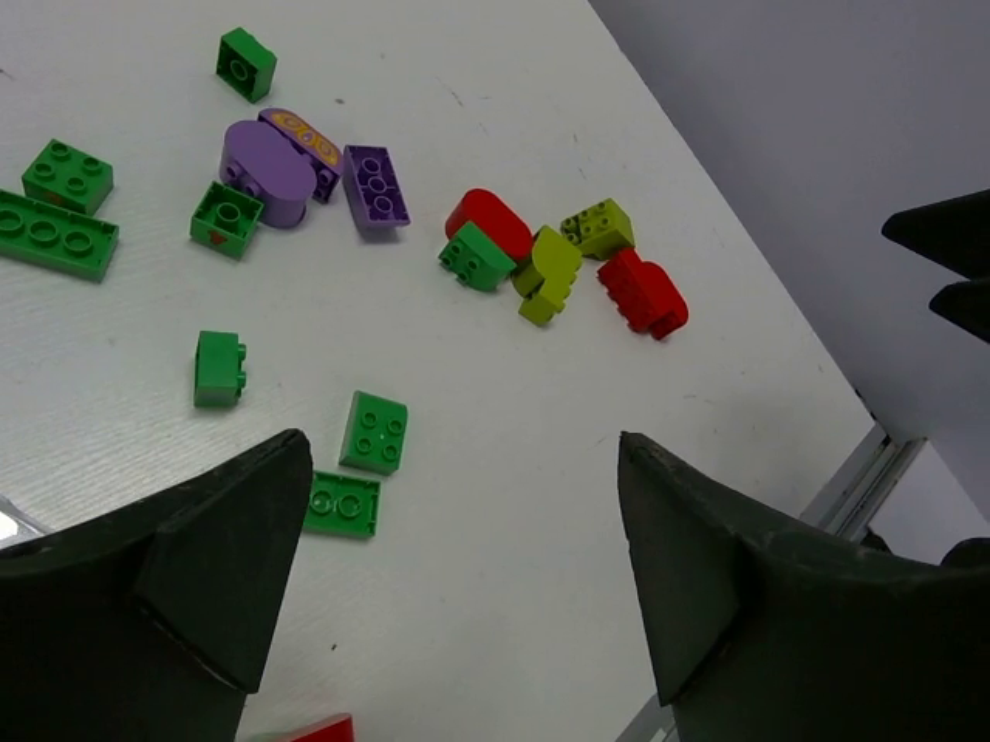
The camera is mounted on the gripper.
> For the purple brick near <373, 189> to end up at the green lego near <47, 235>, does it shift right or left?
Left.
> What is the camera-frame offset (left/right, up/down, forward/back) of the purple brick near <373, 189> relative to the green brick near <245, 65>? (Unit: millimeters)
84 millimeters right / 79 millimeters down / 15 millimeters forward.
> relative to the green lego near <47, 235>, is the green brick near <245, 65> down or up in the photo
Up.
